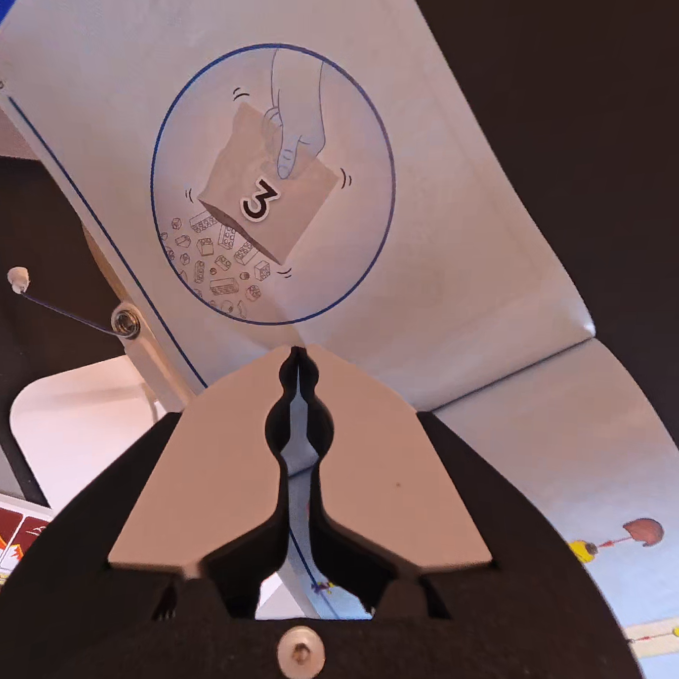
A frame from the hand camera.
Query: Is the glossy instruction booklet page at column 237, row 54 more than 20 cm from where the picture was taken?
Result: no
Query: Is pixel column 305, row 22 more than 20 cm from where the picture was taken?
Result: no
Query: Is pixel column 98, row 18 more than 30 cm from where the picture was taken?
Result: no
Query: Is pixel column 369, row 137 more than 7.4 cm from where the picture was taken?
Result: yes
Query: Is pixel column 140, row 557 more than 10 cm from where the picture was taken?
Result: no
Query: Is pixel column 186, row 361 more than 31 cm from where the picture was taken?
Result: no
